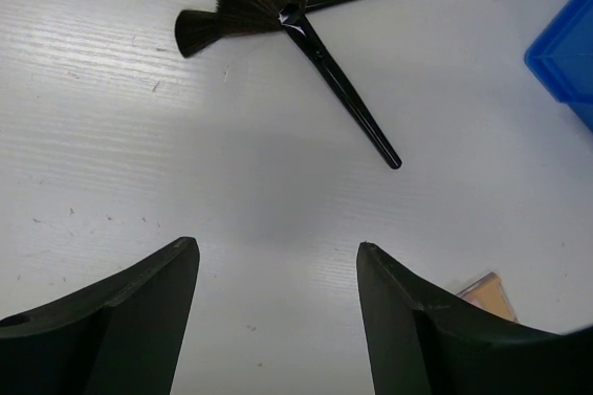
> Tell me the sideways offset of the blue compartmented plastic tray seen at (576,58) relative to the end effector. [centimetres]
20.2 cm right, more or less.
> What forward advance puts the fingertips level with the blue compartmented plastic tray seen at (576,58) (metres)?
0.176 m or so.
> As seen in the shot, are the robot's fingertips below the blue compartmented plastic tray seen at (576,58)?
Yes.
